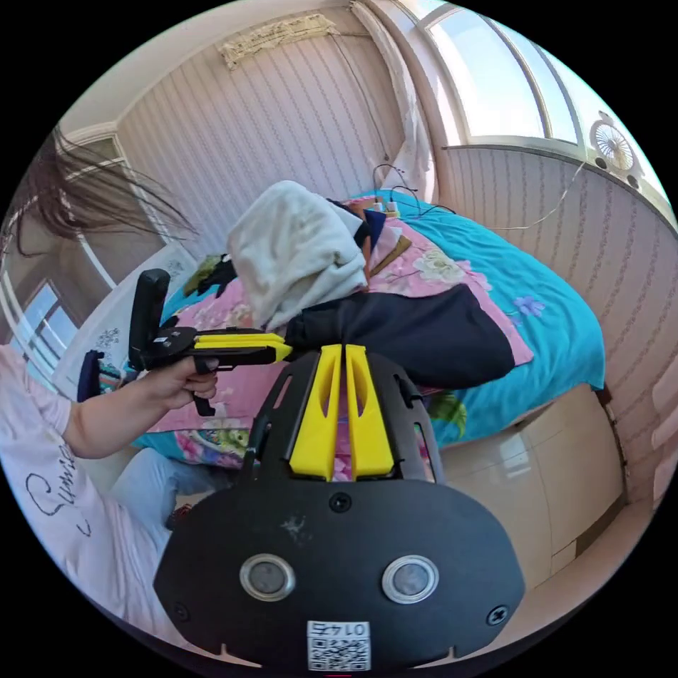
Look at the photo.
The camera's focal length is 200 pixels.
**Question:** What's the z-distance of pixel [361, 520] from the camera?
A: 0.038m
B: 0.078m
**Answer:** A

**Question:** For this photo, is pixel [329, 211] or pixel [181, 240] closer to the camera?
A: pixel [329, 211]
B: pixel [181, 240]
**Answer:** A

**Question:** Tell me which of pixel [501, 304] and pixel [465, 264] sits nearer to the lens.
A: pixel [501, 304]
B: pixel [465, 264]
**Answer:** A

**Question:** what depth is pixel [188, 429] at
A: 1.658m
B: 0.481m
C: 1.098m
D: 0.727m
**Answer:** B

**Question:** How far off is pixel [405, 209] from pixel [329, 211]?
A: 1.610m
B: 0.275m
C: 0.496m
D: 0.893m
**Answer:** D

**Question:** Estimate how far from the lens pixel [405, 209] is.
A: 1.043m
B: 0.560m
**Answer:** A

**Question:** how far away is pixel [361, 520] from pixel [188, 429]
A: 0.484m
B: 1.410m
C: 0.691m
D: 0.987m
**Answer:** C

